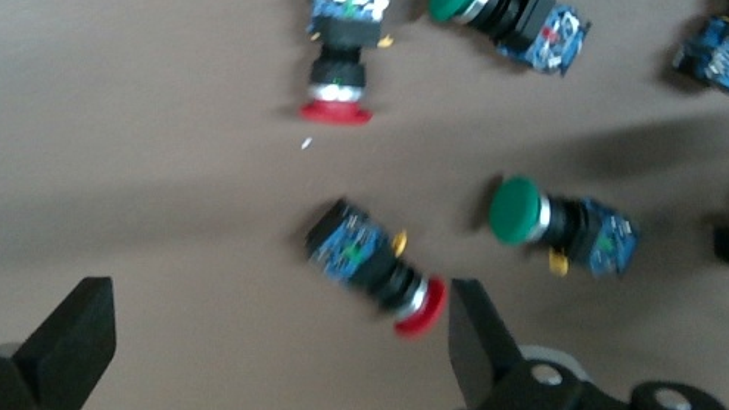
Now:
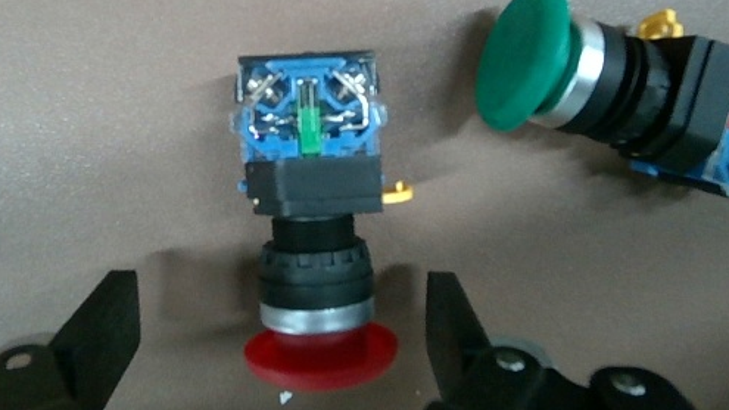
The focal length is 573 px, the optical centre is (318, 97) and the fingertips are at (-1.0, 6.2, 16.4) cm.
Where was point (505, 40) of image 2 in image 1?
out of view
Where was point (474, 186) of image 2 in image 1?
[421, 49]
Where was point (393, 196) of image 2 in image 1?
[383, 42]
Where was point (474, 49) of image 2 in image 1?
out of view
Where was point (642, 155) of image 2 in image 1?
[502, 43]
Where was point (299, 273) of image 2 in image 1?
[332, 68]
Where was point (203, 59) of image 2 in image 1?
out of view
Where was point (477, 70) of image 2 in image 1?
out of view
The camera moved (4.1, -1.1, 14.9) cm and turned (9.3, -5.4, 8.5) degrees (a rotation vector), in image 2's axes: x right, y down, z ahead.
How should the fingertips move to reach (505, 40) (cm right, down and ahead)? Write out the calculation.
Same point in image 1: out of view, so can't triangulate
Depth by eye ~ 14.7 cm
Right of the camera = (x - centre x) * depth / focal length = (505 - 318) * 14.7 / 573 = 4.8 cm
Down from the camera = (y - centre y) * depth / focal length = (40 - 97) * 14.7 / 573 = -1.5 cm
Offset = (right, down, depth) - fingertips = (4.8, -1.5, 14.7) - (-1.0, 6.2, 16.4) = (5.8, -7.7, -1.7) cm
Between the fingers? no
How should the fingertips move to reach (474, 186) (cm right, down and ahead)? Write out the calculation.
Same point in image 1: (421, 49)
Lens distortion: small
Without the rotation = (421, 49) rotated by (-9.3, 5.4, -8.5) degrees = (476, 123)
Disparity in y = 123 - 186 = -63 px
Pixels from centre = 123 - 97 = 26 px
Depth = (focal length * move down - pixels from centre * move ahead) / disparity = (573 * (-1.1) - 26 * 14.9) / (-63) = (-630.3 - 387.4) / (-63) = -1017.7 / (-63) = 16.2 cm
Right of the camera = (x - centre x) * depth / focal length = (474 - 318) * 16.2 / 573 = 4.4 cm
Down from the camera = (y - centre y) * depth / focal length = (186 - 97) * 16.2 / 573 = 2.5 cm
Offset = (right, down, depth) - fingertips = (4.4, 2.5, 16.2) - (-1.0, 6.2, 16.4) = (5.4, -3.7, -0.2) cm
Between the fingers? no
